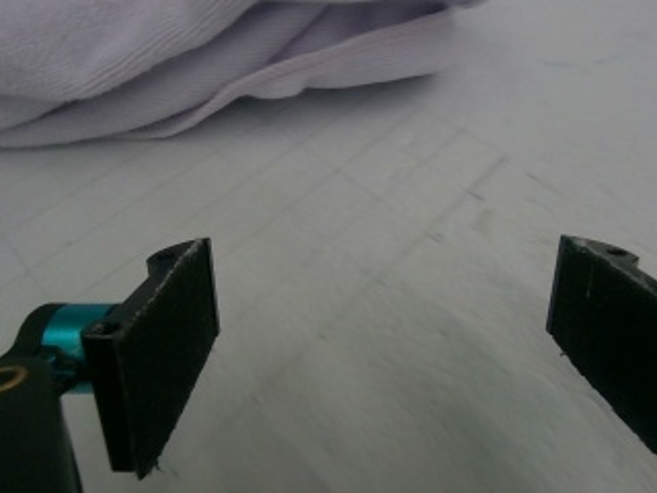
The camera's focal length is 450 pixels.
* **point (x=222, y=35) camera range:** 6.1 inches
* **deeper object, point (x=124, y=66) vs point (x=95, y=153):** Point (x=95, y=153)
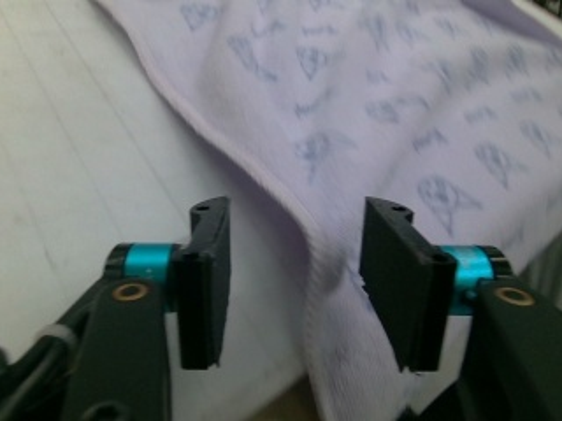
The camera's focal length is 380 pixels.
* **point (x=334, y=267) camera range:** 4.1 inches
* **deeper object, point (x=334, y=93) vs point (x=292, y=235):** Point (x=334, y=93)
